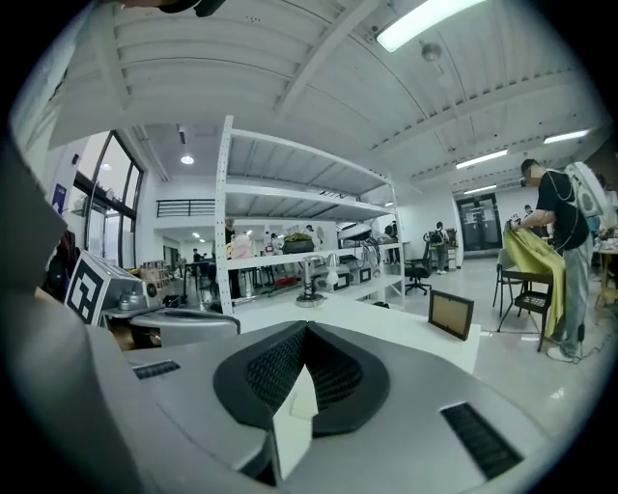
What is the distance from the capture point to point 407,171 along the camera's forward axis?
313.2 centimetres

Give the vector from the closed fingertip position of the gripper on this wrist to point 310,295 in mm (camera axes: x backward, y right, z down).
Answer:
(-627, 14, 202)

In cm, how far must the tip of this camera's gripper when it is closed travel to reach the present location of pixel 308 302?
63.4

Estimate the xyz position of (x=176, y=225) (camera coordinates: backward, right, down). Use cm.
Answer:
(-449.6, -518.6, -84.2)

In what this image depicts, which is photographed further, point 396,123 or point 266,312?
point 396,123

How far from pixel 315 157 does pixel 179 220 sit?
243.88 inches

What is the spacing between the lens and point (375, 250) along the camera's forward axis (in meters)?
1.322

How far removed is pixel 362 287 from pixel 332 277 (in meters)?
0.937

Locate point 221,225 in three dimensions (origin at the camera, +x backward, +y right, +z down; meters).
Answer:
(-0.674, -0.446, -0.110)

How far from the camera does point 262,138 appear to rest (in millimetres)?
828

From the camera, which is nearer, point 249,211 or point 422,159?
point 249,211

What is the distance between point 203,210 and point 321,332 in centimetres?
681.1

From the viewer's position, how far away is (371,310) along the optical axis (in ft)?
1.850

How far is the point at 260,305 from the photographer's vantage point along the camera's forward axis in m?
1.004

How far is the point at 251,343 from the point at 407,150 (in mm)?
3628

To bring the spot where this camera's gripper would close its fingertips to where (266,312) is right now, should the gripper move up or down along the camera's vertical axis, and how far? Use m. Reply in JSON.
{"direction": "down", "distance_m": 0.267}

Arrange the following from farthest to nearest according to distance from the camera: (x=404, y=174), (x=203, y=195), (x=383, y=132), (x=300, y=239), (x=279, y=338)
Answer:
(x=203, y=195), (x=404, y=174), (x=383, y=132), (x=300, y=239), (x=279, y=338)

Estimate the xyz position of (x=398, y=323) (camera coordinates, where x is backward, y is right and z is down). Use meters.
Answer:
(-0.417, 0.303, 0.262)

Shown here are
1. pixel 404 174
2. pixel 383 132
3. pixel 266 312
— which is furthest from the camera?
pixel 404 174

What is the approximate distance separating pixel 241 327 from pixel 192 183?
22.648 feet

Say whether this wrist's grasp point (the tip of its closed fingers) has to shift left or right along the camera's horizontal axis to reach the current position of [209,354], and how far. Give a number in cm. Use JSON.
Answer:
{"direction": "left", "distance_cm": 3.7}

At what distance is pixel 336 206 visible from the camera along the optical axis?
4.226ft

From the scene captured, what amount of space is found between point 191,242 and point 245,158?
18.154 ft

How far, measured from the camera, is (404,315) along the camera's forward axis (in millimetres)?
462

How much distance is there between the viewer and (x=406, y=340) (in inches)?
12.72

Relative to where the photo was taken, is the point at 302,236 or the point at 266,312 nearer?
the point at 266,312

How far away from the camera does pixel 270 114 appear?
1.419 m
